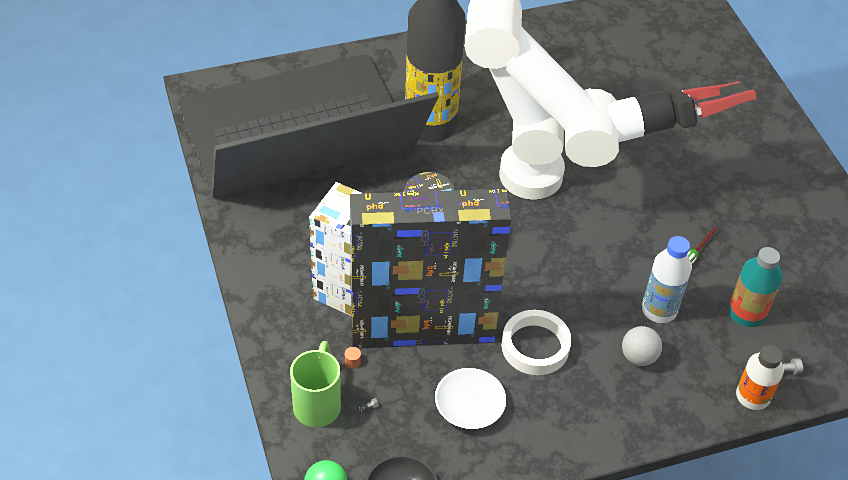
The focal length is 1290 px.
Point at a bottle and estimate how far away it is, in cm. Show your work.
Position in the image: (667, 281)
Edge pixels: (650, 274), (686, 284)
Span in pixels = √((686 − 650)² + (284 − 274)²) = 37 px
Real span ≈ 5.2 cm
Distance = focal length × real span / span in pixels = 1290 × 5.2 / 37 = 181.3 cm
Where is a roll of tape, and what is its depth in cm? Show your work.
Position in the image: (528, 362)
Edge pixels: (502, 342), (570, 342)
Span in pixels = 570 − 502 = 68 px
Real span ≈ 9.8 cm
Distance = focal length × real span / span in pixels = 1290 × 9.8 / 68 = 185.9 cm
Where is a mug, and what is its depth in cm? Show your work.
Position in the image: (316, 377)
Edge pixels: (314, 350), (317, 426)
Span in pixels = √((317 − 314)² + (426 − 350)²) = 76 px
Real span ≈ 10.5 cm
Distance = focal length × real span / span in pixels = 1290 × 10.5 / 76 = 178.2 cm
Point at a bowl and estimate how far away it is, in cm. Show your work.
Position in the image: (470, 398)
Edge pixels: (435, 398), (505, 398)
Span in pixels = 505 − 435 = 70 px
Real span ≈ 9.8 cm
Distance = focal length × real span / span in pixels = 1290 × 9.8 / 70 = 180.6 cm
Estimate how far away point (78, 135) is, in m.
2.997
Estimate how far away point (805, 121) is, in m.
2.190
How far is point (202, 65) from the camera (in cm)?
316.0
